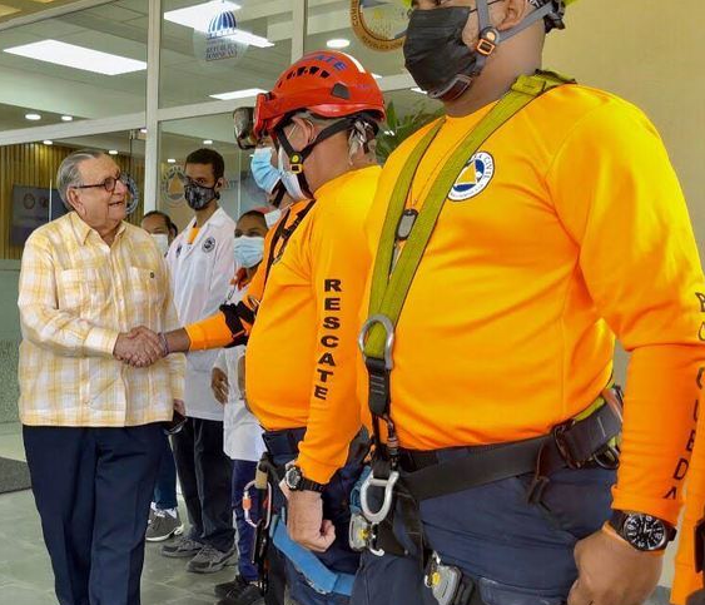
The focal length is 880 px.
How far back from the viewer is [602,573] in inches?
50.5

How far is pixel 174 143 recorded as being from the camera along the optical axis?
21.7ft

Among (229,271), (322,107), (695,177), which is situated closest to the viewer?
(322,107)

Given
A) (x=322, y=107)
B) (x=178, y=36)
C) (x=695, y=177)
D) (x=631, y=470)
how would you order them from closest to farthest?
1. (x=631, y=470)
2. (x=322, y=107)
3. (x=695, y=177)
4. (x=178, y=36)

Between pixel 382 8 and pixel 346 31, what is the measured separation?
0.31 metres

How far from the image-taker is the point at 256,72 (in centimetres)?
613

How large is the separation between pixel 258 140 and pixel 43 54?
18.6ft

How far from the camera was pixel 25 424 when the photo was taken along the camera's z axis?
334cm

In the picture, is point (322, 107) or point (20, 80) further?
point (20, 80)

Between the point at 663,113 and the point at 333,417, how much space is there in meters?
2.64

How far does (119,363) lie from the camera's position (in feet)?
11.1

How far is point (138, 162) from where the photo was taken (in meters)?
6.85

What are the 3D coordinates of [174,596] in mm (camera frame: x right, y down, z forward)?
(-833, 1378, 4148)

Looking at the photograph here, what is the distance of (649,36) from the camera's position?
3.95 m

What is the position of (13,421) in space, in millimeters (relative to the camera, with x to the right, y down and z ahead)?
(-3174, 1112, 8242)

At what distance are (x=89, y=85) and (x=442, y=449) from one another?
6533 mm

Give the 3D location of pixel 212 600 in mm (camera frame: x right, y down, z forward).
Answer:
(-650, 1380, 4103)

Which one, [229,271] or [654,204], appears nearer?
[654,204]

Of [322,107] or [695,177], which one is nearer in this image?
[322,107]

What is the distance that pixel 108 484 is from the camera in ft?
11.1

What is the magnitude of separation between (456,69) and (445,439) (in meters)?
0.66

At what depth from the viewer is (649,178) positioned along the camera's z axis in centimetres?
134

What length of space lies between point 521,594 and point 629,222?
63 cm
